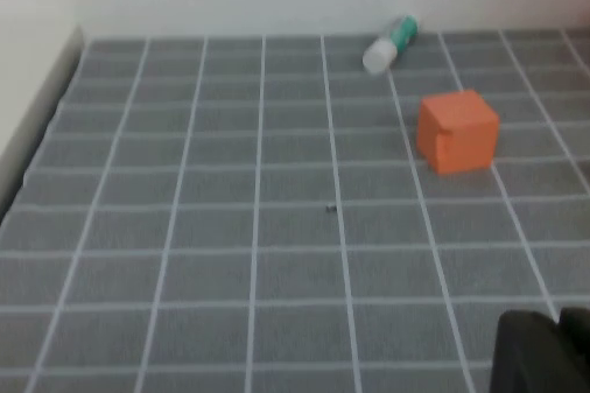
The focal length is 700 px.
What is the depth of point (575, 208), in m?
0.412
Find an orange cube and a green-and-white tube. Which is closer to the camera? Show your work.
Orange cube: at (458, 126), depth ≈ 42.3 cm
Green-and-white tube: at (380, 54), depth ≈ 53.5 cm
Depths: 42.3 < 53.5
Closer to the camera: orange cube
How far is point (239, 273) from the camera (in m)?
0.376
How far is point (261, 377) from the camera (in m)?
0.322
